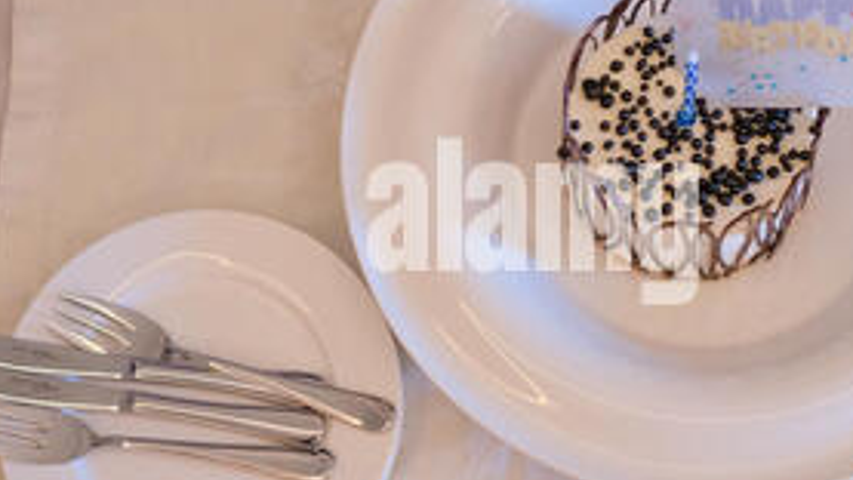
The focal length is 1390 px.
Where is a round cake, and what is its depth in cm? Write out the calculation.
Position in the image: (675, 152)
Endpoints: (577, 44), (771, 253)
Apparent span = sqrt((771 - 577)^2 + (253 - 44)^2) = 285 px
Physical span ≈ 13.1 cm
Depth = focal length * physical span / apparent span = 1390 * 13.1 / 285 = 63.9 cm
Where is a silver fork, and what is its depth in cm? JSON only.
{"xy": [81, 441], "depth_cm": 61.2}
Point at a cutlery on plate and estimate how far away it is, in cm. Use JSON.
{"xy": [121, 401], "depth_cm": 61.8}
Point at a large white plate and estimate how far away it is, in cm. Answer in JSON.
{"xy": [848, 263], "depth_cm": 65.7}
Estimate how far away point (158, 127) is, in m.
0.699
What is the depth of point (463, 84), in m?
0.647
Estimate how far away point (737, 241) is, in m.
0.644
